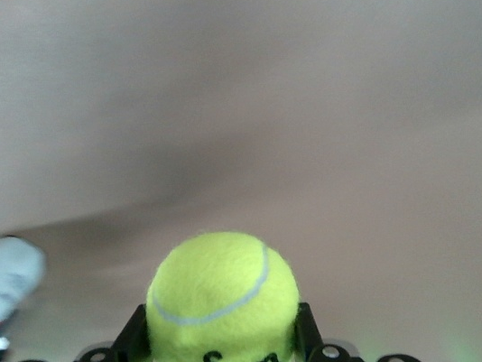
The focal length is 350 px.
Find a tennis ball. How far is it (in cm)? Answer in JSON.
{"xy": [223, 294], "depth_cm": 12.1}
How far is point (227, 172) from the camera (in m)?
0.348
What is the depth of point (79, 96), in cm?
30.8
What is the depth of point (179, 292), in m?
0.125
